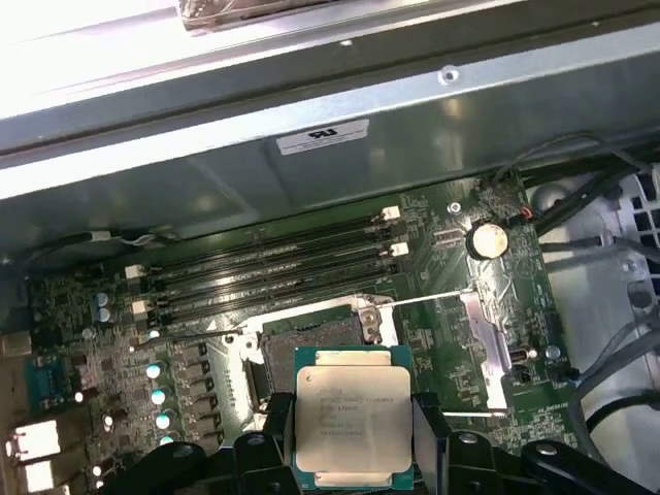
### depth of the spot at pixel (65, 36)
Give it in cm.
About 27.3 cm.

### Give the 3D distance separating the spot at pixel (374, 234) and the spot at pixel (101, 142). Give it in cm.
The distance is about 16.3 cm.

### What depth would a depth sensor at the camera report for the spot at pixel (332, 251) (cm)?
24.0 cm or so.

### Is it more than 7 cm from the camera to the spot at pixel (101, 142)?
yes

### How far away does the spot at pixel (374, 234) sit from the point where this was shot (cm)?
Maybe 23.6 cm.

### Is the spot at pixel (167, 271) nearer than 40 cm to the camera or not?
yes

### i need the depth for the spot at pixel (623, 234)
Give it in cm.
It's 25.5 cm away.

